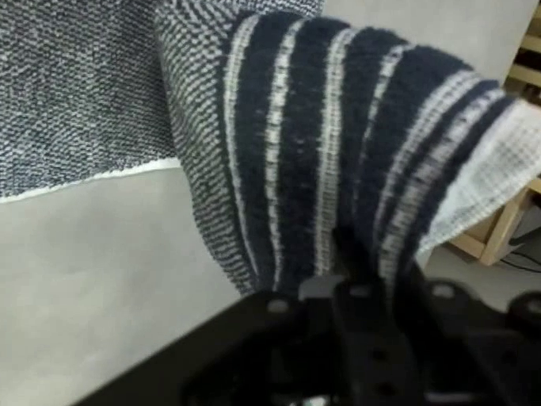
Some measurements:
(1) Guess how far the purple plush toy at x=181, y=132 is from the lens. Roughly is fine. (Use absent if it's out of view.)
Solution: absent
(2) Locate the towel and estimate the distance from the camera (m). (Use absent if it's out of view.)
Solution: x=74, y=56, 0.31 m
